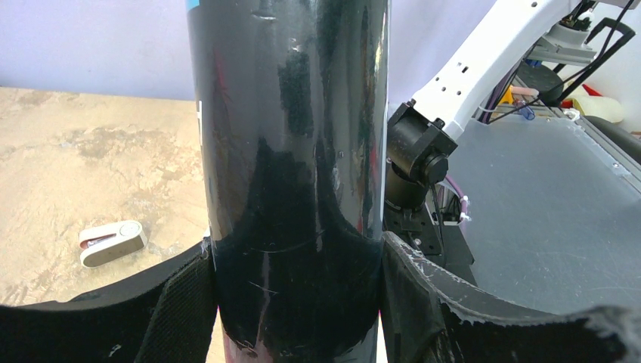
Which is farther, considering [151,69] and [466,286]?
[151,69]

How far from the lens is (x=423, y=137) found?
37.4 cm

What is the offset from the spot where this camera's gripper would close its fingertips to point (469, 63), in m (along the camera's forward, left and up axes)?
(0.217, -0.171, 0.161)

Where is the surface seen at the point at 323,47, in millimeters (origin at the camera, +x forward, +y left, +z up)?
(80, 1, 34)

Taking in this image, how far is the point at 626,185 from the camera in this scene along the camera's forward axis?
0.606 m

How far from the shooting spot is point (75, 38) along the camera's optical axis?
577 mm

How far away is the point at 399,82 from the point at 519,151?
27.8 cm

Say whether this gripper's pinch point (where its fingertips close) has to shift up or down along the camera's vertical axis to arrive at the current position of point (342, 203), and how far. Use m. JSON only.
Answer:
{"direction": "up", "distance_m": 0.019}

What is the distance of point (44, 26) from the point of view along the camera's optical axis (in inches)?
22.19

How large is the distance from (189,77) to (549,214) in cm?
68.7

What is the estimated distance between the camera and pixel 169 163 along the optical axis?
0.494m

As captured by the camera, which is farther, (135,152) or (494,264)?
(135,152)

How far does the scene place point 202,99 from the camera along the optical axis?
3.63 inches

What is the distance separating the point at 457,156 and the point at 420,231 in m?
0.226

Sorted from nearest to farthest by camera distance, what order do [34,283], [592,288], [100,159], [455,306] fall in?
[455,306]
[34,283]
[592,288]
[100,159]

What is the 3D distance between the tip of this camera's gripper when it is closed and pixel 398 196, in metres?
0.320

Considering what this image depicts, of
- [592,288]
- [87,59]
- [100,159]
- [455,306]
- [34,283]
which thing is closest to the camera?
[455,306]

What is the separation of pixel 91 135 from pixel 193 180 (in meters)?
0.199

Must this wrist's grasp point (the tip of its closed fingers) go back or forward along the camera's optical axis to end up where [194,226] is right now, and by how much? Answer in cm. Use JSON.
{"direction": "forward", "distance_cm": 27.0}

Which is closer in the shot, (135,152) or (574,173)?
(135,152)

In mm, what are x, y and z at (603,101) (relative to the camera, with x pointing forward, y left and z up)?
(2228, -1931, 575)

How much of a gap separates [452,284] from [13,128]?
2.209ft

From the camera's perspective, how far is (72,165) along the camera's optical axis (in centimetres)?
46.4

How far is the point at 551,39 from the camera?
104.7 centimetres

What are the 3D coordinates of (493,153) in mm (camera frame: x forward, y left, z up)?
(621, -323, 59)

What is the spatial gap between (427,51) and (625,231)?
1.499ft

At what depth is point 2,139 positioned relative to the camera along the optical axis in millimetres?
482
